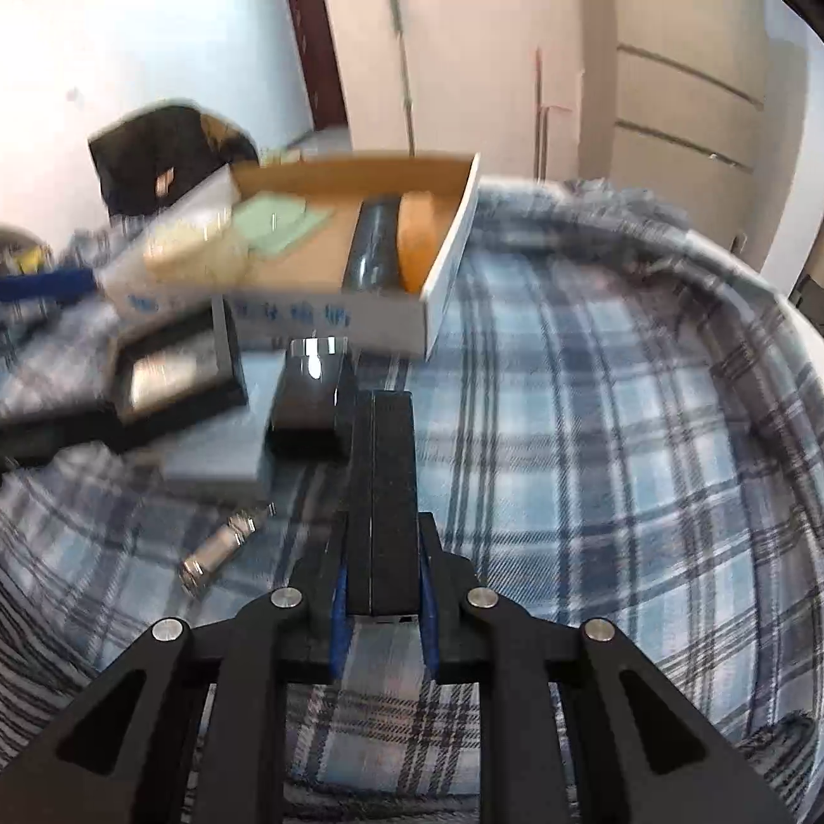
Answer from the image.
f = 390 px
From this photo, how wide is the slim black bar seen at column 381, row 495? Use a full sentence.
From the image, the width of the slim black bar seen at column 381, row 495 is estimated at 1.9 cm.
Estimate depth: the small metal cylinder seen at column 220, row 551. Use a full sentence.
The small metal cylinder seen at column 220, row 551 sits 13.6 cm from the camera.
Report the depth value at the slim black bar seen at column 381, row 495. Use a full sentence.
Measured from the camera, the slim black bar seen at column 381, row 495 is 10.5 cm away.
